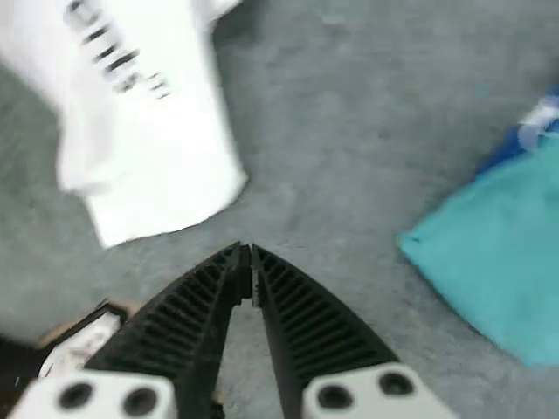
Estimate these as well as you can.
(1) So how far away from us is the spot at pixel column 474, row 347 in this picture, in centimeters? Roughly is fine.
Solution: About 29 centimeters from the camera.
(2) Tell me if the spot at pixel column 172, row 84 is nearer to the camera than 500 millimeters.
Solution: Yes
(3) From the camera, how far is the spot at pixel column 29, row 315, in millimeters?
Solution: Roughly 263 millimeters.
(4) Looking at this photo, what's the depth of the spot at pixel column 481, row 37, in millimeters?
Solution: It's about 223 millimeters away.
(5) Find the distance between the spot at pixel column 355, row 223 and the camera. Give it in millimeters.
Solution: Maybe 254 millimeters.
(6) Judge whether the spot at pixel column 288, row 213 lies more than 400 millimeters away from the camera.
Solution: No
